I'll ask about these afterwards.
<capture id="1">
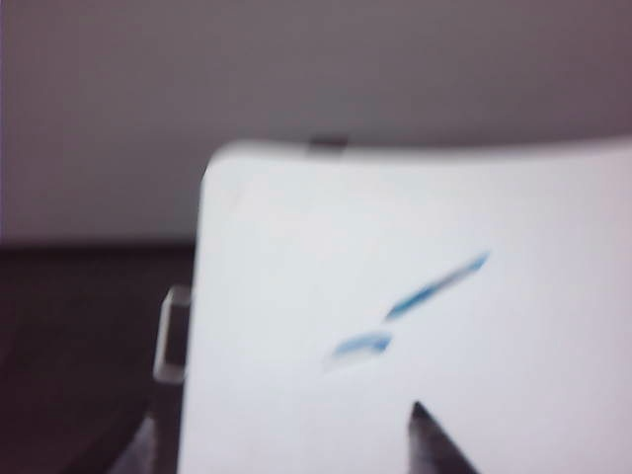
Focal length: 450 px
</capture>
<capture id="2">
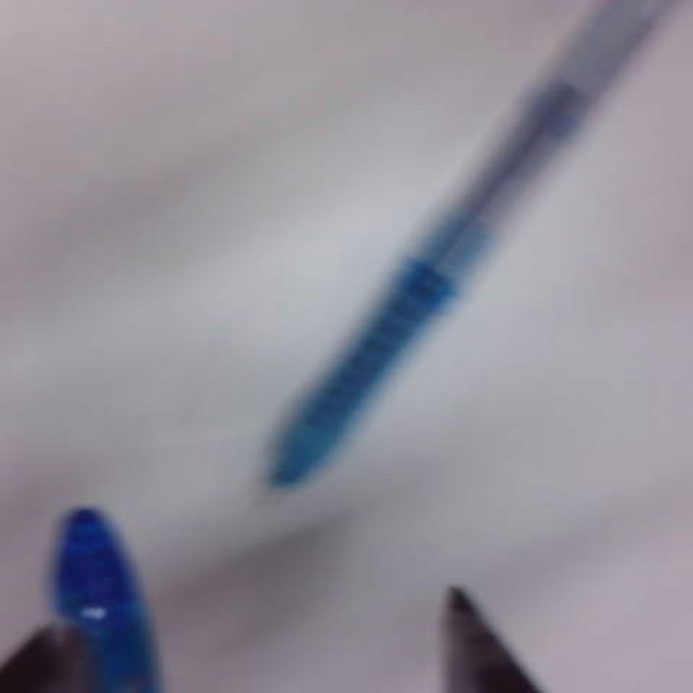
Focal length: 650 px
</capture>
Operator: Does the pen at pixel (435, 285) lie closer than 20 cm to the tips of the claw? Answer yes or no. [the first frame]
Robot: no
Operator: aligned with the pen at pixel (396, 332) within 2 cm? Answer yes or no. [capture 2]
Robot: no
